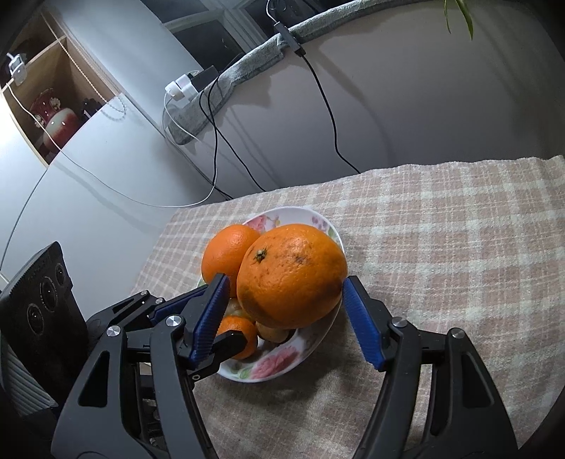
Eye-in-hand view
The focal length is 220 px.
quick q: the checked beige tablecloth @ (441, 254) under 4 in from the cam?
no
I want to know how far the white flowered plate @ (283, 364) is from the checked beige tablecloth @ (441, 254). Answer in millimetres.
It's about 148 mm.
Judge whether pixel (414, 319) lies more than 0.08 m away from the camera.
yes
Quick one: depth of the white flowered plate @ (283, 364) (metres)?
0.131 m.
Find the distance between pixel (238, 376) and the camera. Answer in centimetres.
It's roughly 13.9 cm from the lens.
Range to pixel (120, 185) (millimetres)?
458 mm from the camera.
